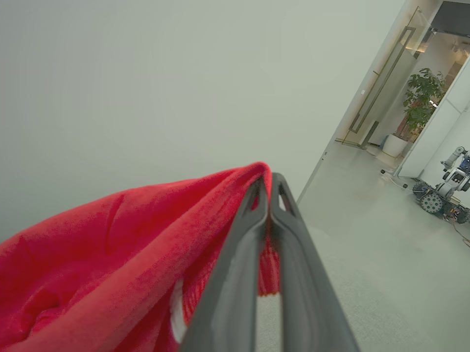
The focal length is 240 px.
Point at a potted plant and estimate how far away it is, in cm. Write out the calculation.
Position in the image: (426, 83)
Opposite edges: (401, 152), (432, 72)
Apparent size = sqrt((432 - 401)^2 + (152 - 72)^2) = 86 px
Actual size: about 123.9 cm
Depth = focal length * actual size / apparent size = 240 * 123.9 / 86 = 345.8 cm
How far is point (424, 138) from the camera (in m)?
2.79
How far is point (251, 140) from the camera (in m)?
0.68
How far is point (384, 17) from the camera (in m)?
0.64
